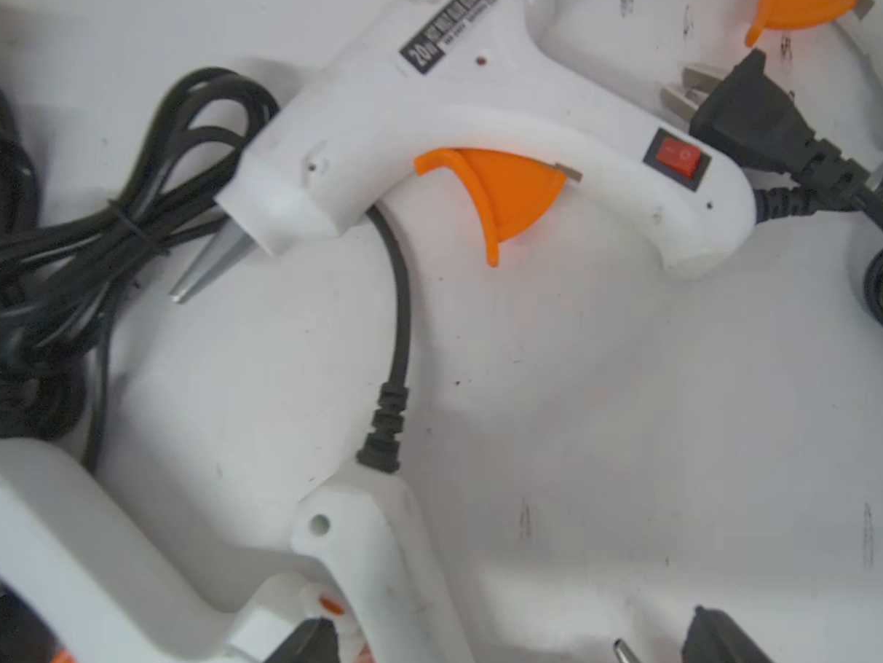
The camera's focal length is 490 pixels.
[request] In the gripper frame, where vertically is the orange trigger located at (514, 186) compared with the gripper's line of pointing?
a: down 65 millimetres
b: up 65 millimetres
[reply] b
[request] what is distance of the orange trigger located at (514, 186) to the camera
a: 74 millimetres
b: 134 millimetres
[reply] b
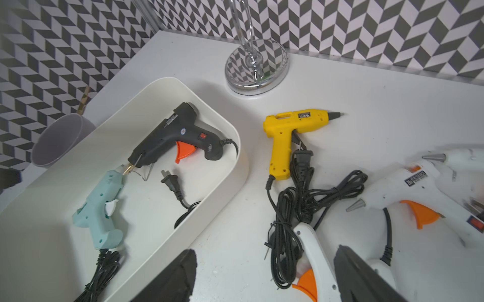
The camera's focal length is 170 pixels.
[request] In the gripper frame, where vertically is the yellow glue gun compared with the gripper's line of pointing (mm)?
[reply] up 10 millimetres
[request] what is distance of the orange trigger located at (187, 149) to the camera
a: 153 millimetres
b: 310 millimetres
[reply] b
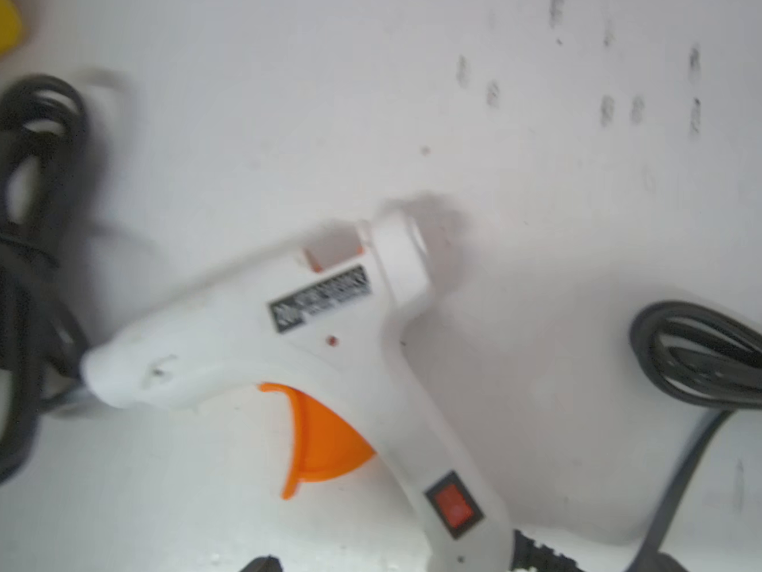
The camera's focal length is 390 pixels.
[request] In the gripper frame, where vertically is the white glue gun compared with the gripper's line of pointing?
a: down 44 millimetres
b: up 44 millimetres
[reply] b
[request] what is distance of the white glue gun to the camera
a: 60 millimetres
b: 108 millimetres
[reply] b
